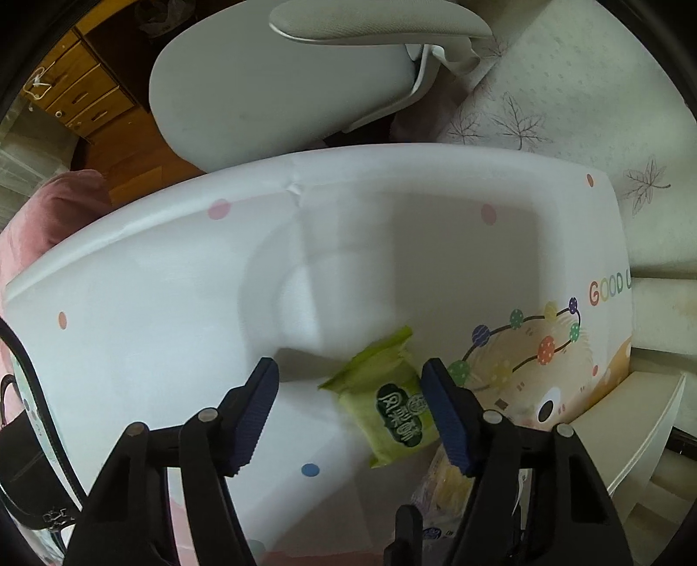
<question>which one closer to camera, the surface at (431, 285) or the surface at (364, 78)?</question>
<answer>The surface at (431, 285).</answer>
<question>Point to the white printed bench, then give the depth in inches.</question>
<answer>(152, 330), 4.6 inches</answer>
